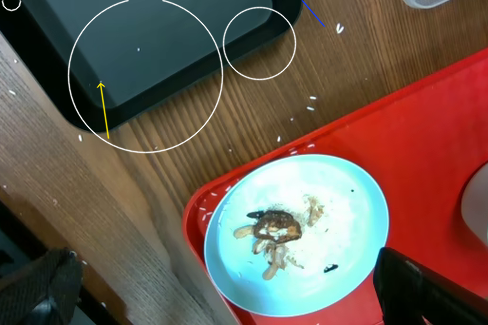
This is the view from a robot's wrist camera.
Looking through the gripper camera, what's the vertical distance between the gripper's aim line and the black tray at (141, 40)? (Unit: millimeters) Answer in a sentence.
Offset is 47 millimetres up.
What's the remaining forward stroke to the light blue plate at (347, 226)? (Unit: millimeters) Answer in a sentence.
It's 182 millimetres.
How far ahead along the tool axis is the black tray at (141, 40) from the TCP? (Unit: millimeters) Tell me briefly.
Approximately 186 millimetres.
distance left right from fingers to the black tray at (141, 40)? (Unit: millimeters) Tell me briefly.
For the black tray at (141, 40): 68 millimetres to the left.
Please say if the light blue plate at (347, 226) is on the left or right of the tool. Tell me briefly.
Right, judging by the image.
